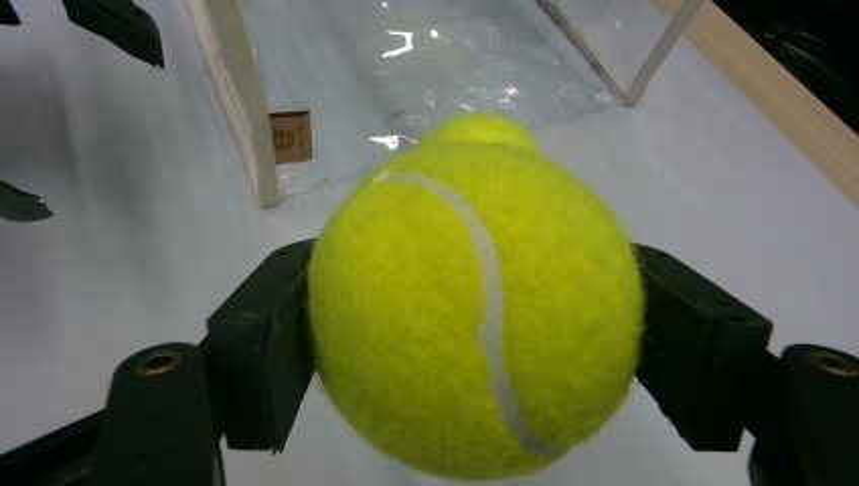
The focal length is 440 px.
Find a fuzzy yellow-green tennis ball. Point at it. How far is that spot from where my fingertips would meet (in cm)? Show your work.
Where the fingertips would meet: at (463, 268), depth ≈ 11.2 cm
Fuzzy yellow-green tennis ball: at (475, 304), depth ≈ 6.4 cm
Forward = object depth - fingertip depth = 6.4 - 11.2 = -4.8 cm
Right of the fingertips ≈ -0.2 cm
Down from the fingertips ≈ 0.3 cm
Total distance = sqrt(forward^2 + right^2 + down^2) = sqrt((-4.8)^2 + (-0.2)^2 + 0.3^2) = 4.8 cm
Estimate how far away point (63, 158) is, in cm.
22.5
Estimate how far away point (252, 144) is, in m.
0.184
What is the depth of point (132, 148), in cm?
23.3
